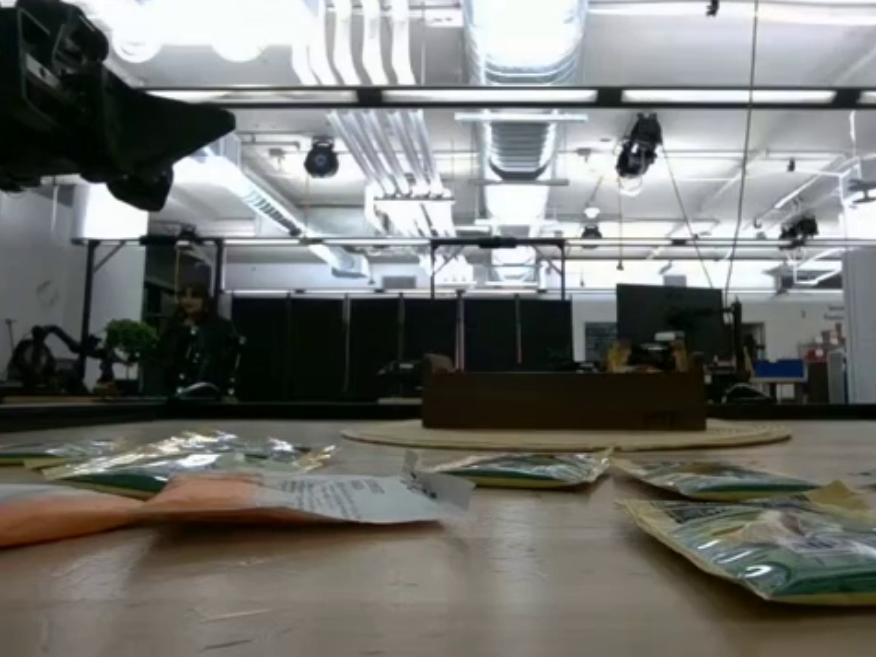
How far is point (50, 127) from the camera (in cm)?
33.3
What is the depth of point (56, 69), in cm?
38.0
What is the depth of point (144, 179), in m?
0.424
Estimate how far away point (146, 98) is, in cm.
39.1
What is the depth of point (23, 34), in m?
0.316
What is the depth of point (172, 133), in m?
0.396
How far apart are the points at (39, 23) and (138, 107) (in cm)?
6.9
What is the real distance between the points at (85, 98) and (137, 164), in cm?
5.1
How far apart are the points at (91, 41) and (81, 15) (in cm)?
2.0
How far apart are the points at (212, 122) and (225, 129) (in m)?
0.009
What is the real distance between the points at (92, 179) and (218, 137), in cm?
9.2
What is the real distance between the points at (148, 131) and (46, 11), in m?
0.094
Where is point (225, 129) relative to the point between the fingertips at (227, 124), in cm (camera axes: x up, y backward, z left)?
-0.5, 0.4, -0.1
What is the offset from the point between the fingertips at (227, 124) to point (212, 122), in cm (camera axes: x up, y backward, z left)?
-0.1, 0.7, 0.7
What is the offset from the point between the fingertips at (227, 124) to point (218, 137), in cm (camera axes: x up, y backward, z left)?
-0.8, -0.1, 0.7
